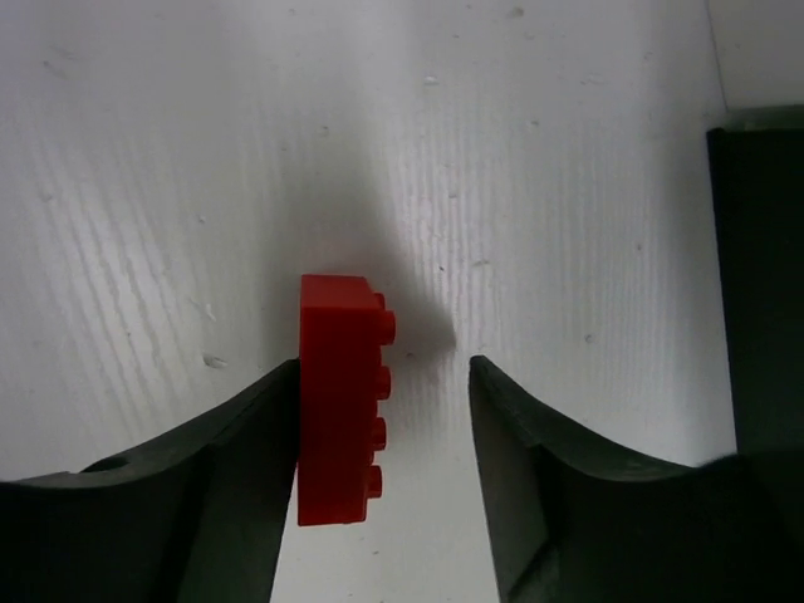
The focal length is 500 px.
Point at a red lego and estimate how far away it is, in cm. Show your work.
Position in the image: (347, 323)
Edges: (300, 399), (375, 401)
Span in pixels = sqrt((375 - 300)^2 + (401 - 399)^2) = 75 px
Real span: about 1.9 cm
Depth = focal length * real span / span in pixels = 500 * 1.9 / 75 = 12.7 cm
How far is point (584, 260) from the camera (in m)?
0.163
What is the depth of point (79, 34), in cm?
11.8
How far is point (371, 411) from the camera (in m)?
0.129
